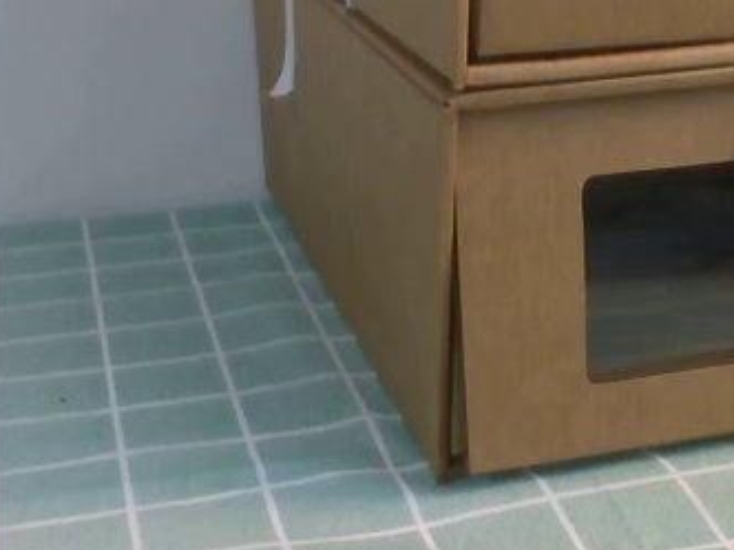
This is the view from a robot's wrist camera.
For the surface at (222, 314) and the surface at (226, 173), which is farther from the camera?
Answer:
The surface at (226, 173).
What's the distance to the surface at (1, 383) from the camera position?
Answer:
569 mm.
I wonder if the surface at (279, 246) is further away from the camera than the surface at (644, 62).
Answer:
Yes.
Need the farther of the surface at (423, 456) and the surface at (507, 69) from the camera.
Answer:
The surface at (423, 456).
Quick check: how far is the surface at (507, 69) from the surface at (644, 62)?
Answer:
47 mm.
